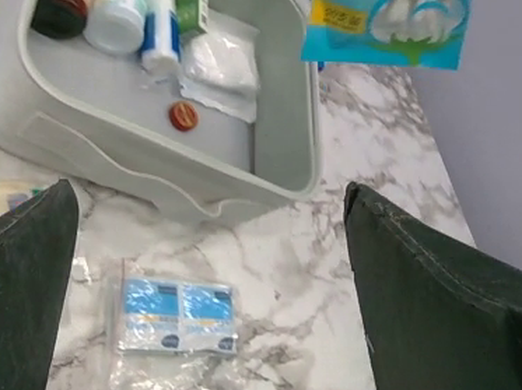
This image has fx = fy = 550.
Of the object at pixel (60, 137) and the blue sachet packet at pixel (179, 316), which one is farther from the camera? The blue sachet packet
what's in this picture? A dark two-fingered gripper over a marble-patterned surface, with a grey bin of bottles and small items and some blue packets nearby.
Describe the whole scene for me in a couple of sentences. An open grey bin holding several bottles, a clear plastic pack and a small reddish-brown round item sits on a marble-patterned surface. Blue and white packets in a clear bag lie in front of it, and part of a bright blue packet shows at the top right. Two dark gripper fingers reach in from the sides.
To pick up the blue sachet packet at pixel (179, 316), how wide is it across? 49 millimetres
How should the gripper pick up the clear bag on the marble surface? Pinch a loose edge gently and lift
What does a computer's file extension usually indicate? The file's type or format
